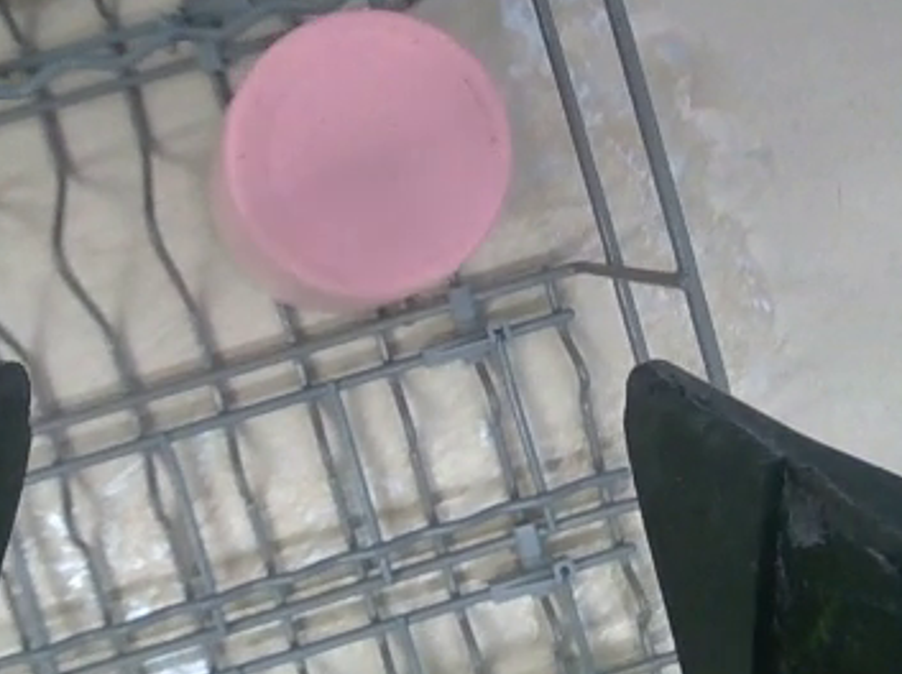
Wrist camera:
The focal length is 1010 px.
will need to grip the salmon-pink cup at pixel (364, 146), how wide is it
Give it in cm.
6.0 centimetres
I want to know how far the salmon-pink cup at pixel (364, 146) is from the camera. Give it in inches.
8.1 inches
